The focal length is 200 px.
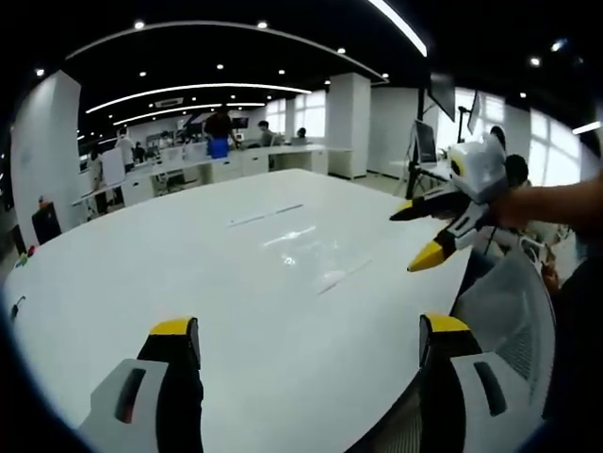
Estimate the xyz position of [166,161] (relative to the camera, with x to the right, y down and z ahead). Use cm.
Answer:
(-162.9, -74.9, 180.3)

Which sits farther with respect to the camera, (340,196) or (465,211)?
(340,196)

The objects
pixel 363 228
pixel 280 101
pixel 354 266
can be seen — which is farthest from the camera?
pixel 280 101

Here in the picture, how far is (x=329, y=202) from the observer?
30.22 inches

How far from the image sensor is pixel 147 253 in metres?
0.416

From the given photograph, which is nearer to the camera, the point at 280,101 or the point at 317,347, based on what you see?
the point at 317,347

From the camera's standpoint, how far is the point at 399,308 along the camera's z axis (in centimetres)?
30.3

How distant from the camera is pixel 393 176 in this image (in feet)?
15.698

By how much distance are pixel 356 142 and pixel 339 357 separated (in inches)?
191.13

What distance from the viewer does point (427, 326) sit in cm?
8.0

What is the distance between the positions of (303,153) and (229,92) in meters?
4.290

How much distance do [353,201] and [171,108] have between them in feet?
22.143

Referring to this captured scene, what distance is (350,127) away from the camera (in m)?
4.232

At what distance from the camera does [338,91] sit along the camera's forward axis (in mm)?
4087

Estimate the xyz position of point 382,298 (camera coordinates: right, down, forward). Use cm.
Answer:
(13.7, 13.0, 32.7)

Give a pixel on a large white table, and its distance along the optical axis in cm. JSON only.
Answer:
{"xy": [236, 275], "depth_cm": 38.0}

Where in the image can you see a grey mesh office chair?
(509, 312)

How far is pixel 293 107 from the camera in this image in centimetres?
567.4

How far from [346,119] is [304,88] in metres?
2.103
